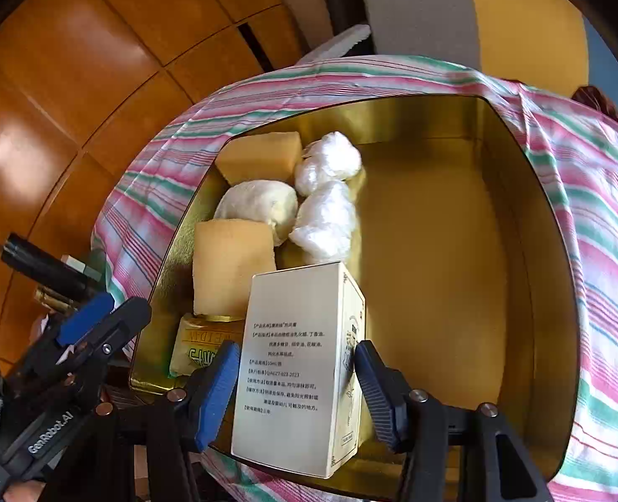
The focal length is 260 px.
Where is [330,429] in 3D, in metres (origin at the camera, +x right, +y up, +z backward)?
(0.009, -0.068, -0.081)

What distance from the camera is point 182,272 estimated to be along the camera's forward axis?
0.205 meters

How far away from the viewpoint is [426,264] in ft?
0.542

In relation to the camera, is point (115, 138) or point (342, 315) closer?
point (342, 315)

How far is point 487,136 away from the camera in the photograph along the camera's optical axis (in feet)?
0.568

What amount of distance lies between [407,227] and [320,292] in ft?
0.349

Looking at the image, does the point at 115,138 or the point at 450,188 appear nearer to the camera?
the point at 450,188

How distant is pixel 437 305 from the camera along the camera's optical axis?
0.149 metres

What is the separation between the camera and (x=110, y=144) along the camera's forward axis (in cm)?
57.0

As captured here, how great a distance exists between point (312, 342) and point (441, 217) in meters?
0.141

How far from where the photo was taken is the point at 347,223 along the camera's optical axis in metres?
0.177

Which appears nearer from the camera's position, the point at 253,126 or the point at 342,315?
the point at 342,315

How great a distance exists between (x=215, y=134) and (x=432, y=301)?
0.444m

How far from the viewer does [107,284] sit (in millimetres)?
301

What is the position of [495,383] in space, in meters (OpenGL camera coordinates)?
(0.115, -0.076, -0.109)

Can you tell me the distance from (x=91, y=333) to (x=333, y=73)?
18.54 inches

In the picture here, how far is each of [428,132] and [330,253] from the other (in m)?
0.165

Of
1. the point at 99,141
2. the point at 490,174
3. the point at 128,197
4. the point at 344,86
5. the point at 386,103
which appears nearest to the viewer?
the point at 490,174

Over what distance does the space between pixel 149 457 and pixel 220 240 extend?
0.139 meters

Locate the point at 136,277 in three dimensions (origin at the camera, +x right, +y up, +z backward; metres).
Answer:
(-0.230, -0.031, -0.287)

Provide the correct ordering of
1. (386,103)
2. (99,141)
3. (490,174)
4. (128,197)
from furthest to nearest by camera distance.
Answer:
1. (99,141)
2. (128,197)
3. (386,103)
4. (490,174)

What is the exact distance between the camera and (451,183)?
0.620 ft

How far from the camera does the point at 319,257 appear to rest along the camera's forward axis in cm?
16.7
